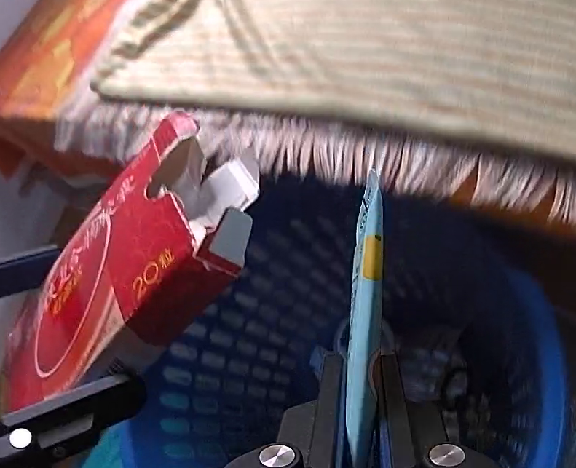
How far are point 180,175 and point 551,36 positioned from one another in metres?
0.156

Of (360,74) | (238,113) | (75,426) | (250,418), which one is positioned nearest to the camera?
(75,426)

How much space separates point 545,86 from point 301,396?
1.120ft

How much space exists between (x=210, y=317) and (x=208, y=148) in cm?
13.0

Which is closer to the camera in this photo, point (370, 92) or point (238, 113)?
point (370, 92)

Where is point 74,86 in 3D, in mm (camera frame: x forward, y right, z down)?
(327, -180, -120)

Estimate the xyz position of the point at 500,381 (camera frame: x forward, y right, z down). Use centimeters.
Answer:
(31.0, 16.5, 11.7)

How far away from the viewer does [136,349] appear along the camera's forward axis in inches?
5.49

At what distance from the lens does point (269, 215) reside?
0.258 metres

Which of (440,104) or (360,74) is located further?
(360,74)

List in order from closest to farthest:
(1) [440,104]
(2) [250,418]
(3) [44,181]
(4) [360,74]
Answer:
1. (1) [440,104]
2. (4) [360,74]
3. (2) [250,418]
4. (3) [44,181]

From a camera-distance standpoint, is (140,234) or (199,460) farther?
(199,460)

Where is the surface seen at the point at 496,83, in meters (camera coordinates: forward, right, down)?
(0.149, 0.076, -0.058)

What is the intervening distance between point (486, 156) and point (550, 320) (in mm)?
72

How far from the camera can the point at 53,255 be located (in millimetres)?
190

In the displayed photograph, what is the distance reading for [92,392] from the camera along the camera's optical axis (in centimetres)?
13.2

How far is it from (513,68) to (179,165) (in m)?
0.132

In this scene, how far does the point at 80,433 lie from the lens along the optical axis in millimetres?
125

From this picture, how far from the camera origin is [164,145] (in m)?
0.163

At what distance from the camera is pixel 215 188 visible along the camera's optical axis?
16.2 centimetres

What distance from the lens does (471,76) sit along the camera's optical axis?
15.5cm

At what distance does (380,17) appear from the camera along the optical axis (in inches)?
7.39

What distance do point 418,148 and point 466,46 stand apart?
0.169 feet
